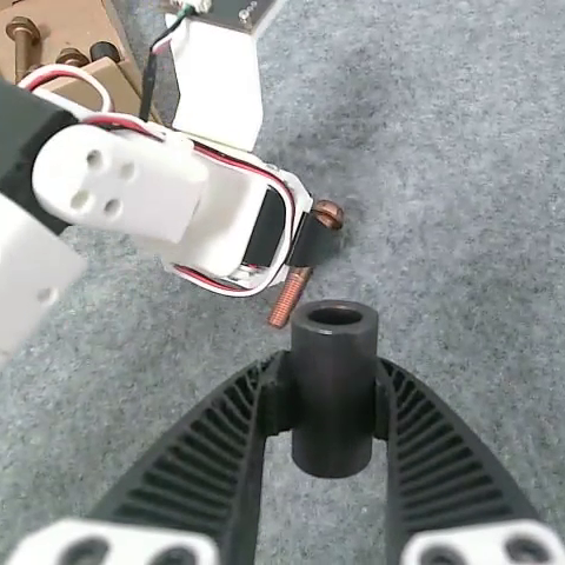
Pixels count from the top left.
Does the sleeve surpass 30 mm in width? Return a boolean.
False
What does the sleeve measure lengthwise (millimetres)?
42 mm
I'd like the distance from the camera to the sleeve. Use millimetres.
119 mm
